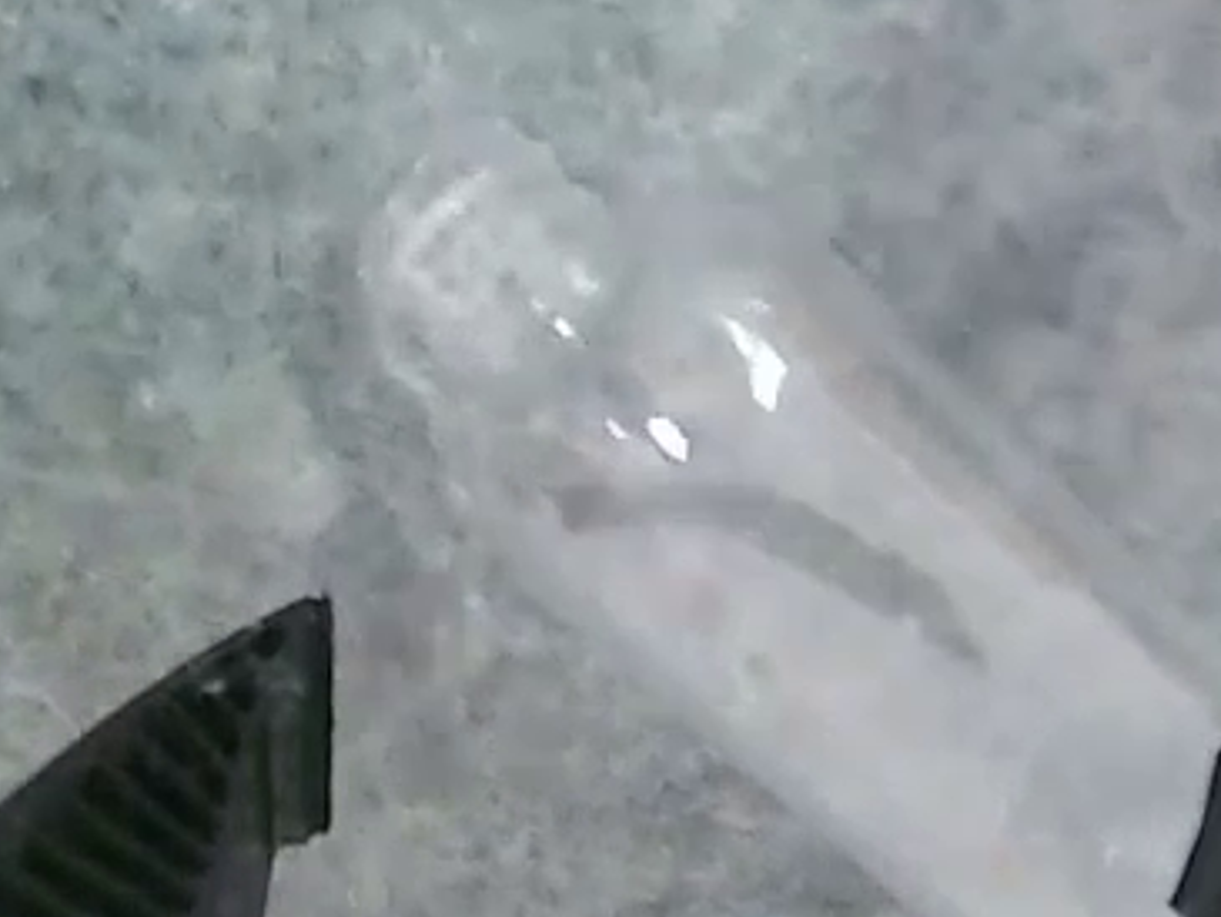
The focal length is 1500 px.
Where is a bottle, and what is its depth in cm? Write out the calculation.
Location: (710, 453)
Edge pixels: (679, 701), (944, 382)
Apparent span = sqrt((944 - 679)**2 + (701 - 382)**2) = 415 px
Actual span ~ 4.8 cm
Distance from the camera = focal length * actual span / apparent span = 1500 * 4.8 / 415 = 17.3 cm
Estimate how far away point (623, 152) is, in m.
0.152
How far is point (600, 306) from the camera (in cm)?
15.9
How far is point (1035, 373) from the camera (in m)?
0.166
